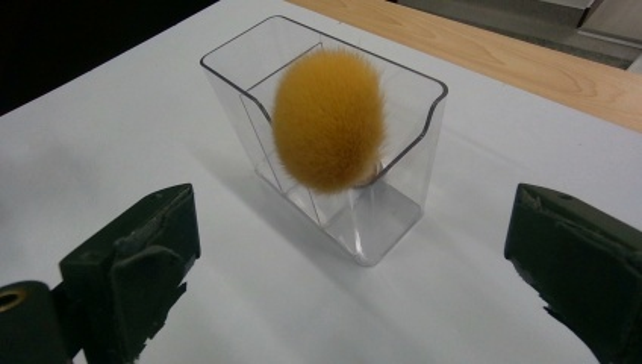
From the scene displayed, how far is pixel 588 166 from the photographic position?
22.3cm

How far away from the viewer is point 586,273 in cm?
6.6

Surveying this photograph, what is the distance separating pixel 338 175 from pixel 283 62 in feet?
0.550

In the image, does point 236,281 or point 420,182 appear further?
point 236,281

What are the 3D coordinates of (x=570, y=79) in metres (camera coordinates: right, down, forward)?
(0.235, -0.097, 0.306)

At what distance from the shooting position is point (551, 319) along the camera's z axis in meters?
0.171

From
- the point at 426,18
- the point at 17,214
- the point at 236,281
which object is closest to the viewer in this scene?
the point at 236,281

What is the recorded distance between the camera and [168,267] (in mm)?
74

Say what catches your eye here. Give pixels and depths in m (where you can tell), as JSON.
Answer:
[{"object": "clear divided holder", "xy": [394, 208]}, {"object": "orange-headed brush", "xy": [327, 119], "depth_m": 0.071}]

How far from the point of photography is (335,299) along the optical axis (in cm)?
19.5

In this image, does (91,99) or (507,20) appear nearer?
(91,99)

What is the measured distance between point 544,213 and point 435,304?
4.94 inches

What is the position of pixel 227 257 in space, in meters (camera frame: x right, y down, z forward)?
(-0.062, 0.050, 0.224)

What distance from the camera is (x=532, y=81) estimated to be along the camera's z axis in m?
0.311

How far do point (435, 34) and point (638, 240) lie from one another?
1.240 feet

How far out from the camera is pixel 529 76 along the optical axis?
12.43 inches

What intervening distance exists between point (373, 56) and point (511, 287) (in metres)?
0.148

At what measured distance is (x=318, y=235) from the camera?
222mm
